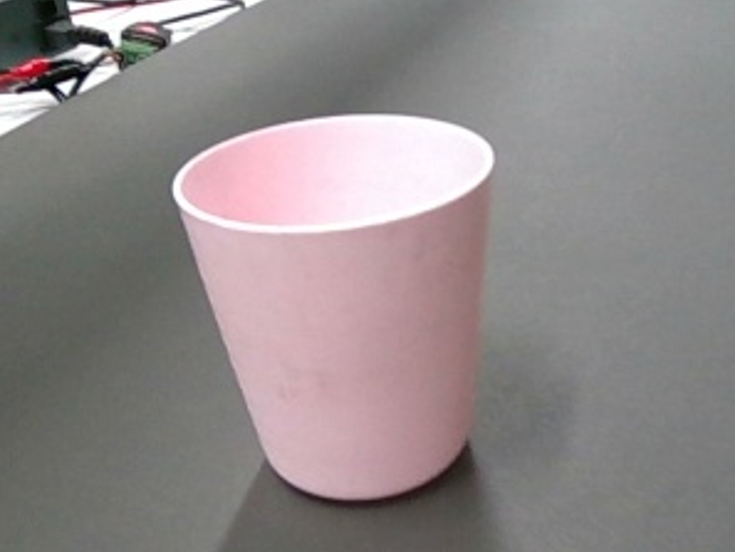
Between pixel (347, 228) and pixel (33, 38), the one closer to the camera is pixel (347, 228).
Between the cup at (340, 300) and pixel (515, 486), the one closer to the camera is the cup at (340, 300).
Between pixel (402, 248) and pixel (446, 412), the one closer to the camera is pixel (402, 248).
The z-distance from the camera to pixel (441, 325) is 225 mm.
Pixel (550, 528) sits 230 mm from the camera.
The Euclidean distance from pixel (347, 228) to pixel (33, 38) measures 597 mm.
